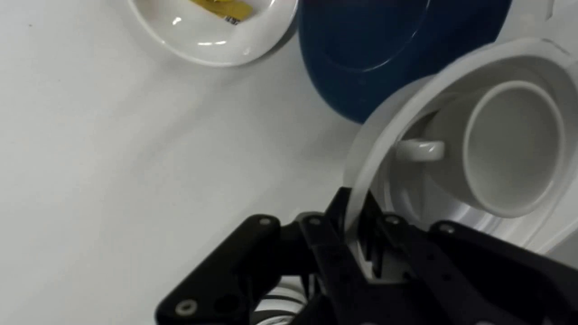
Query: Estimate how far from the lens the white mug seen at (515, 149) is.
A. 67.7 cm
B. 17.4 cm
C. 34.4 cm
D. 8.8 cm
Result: B. 17.4 cm
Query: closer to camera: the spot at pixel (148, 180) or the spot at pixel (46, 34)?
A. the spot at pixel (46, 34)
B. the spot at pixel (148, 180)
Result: A. the spot at pixel (46, 34)
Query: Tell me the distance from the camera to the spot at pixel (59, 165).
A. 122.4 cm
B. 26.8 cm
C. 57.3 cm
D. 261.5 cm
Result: B. 26.8 cm
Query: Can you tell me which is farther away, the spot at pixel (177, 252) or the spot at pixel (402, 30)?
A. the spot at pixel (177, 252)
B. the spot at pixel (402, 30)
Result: A. the spot at pixel (177, 252)
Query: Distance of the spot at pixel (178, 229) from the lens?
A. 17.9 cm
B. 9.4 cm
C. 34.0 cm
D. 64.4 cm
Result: C. 34.0 cm
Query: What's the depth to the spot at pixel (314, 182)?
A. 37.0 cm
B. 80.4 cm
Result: A. 37.0 cm
